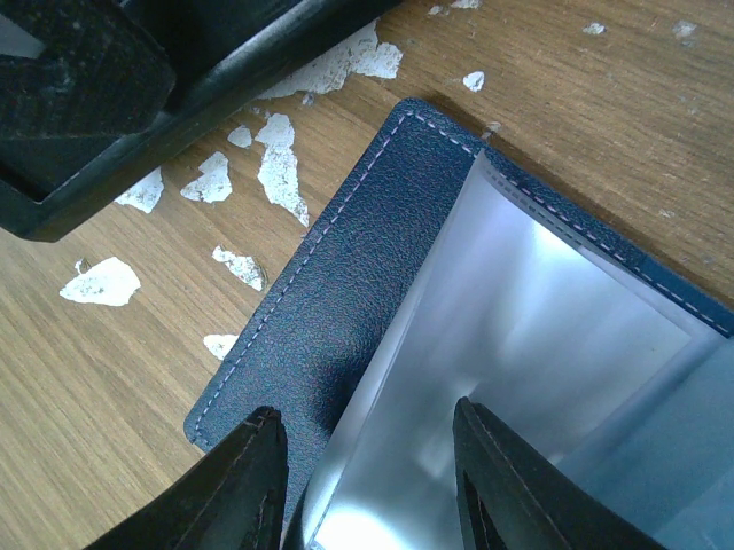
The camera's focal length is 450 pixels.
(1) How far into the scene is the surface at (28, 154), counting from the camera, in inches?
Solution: 3.8 in
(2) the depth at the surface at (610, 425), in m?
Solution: 0.084 m
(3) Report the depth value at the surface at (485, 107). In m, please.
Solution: 0.097 m
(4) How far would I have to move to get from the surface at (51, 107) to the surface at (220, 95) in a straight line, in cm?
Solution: 3.2 cm
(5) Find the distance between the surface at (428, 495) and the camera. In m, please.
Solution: 0.097 m
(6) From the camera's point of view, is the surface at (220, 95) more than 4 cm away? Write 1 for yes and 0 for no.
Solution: 1
